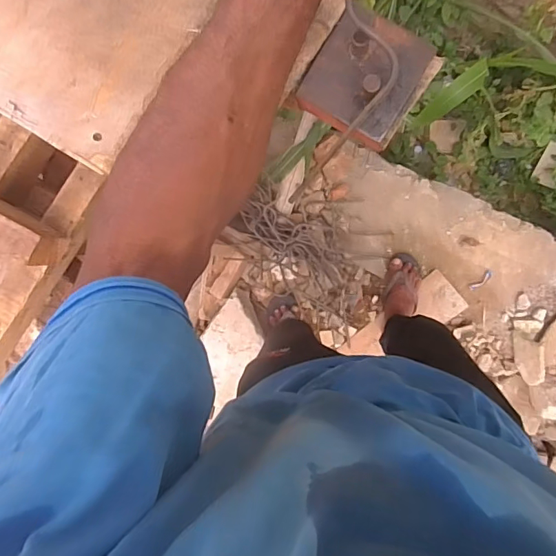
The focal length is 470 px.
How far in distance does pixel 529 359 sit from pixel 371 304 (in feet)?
1.523

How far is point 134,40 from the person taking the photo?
0.417m

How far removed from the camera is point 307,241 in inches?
51.55

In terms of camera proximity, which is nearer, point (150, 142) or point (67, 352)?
point (67, 352)

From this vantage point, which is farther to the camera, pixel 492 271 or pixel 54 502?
pixel 492 271

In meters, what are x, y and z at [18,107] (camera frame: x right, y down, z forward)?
(-0.237, -0.158, 0.435)

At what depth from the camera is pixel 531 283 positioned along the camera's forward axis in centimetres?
134.7

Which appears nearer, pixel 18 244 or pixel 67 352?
pixel 67 352

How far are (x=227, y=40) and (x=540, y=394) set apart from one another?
4.631 feet

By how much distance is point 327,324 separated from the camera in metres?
1.472

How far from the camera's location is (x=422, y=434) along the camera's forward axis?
31.3 centimetres

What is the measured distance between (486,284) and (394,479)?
48.82 inches

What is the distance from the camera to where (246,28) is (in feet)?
0.817

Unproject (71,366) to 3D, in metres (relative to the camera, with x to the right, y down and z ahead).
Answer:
(-0.093, 0.039, 0.226)

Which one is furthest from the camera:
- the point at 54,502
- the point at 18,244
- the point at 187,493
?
the point at 18,244

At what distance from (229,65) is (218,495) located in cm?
21.9

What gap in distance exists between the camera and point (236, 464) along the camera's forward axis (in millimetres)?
266

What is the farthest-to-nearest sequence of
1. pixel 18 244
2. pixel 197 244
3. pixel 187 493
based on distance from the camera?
pixel 18 244
pixel 197 244
pixel 187 493

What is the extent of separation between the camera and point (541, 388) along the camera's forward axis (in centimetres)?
132.9

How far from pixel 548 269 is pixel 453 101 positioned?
0.638m

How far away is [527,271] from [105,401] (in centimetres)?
139.7

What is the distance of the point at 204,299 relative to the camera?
145.2cm

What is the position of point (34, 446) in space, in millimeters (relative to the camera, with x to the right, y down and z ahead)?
(-95, 65, 200)
